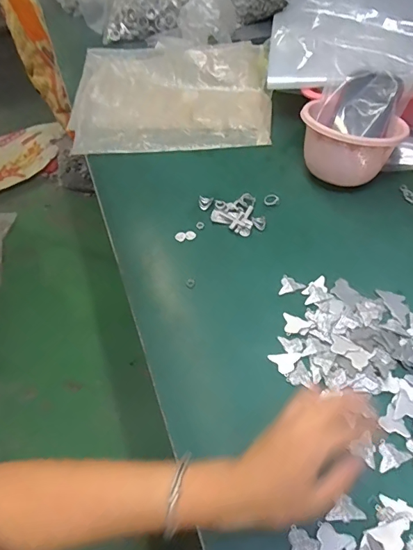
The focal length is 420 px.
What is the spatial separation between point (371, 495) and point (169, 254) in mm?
373

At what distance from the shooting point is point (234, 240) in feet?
1.966

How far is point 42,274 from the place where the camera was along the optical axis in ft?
4.766

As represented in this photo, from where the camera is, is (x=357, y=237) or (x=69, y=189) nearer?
(x=357, y=237)

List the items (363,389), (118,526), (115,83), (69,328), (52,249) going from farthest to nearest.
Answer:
(52,249) → (69,328) → (115,83) → (363,389) → (118,526)

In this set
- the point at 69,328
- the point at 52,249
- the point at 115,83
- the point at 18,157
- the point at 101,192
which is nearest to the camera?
the point at 101,192

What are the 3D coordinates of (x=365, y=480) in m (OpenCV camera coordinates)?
(0.151, 0.196, 0.405)

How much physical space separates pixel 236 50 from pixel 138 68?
19.2 centimetres

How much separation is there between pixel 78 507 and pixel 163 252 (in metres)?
0.352

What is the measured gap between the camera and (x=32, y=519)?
1.015 feet

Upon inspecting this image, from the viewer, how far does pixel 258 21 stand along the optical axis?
97.7cm

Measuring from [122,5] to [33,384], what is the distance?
39.58 inches

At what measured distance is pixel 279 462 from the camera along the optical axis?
341mm

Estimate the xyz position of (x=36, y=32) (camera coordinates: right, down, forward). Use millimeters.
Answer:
(-551, -787, 1375)

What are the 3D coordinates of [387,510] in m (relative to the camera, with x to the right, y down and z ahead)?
(0.165, 0.214, 0.386)

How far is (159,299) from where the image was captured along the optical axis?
59.3 cm

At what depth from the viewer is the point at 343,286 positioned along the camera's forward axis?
1.771ft

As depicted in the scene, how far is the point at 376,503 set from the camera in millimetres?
390

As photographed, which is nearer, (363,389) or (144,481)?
(144,481)

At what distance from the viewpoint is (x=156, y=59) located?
84.1 cm

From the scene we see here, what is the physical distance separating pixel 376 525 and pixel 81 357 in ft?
3.445

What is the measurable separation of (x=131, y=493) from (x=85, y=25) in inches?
41.19

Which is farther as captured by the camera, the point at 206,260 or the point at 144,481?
the point at 206,260
